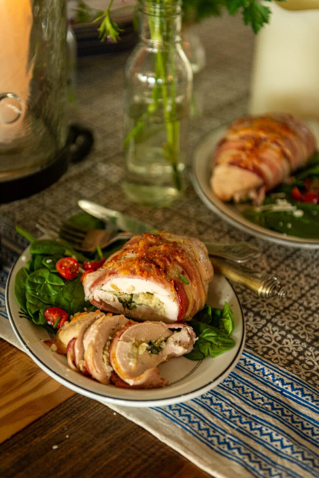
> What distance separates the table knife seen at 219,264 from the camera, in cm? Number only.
86.2
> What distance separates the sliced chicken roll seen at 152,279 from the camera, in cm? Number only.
75.7
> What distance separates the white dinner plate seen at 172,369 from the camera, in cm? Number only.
75.2
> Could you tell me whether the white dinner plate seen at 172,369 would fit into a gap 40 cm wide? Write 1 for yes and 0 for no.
1
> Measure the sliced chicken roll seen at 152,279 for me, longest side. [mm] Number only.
129
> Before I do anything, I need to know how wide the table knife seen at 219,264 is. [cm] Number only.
1.9
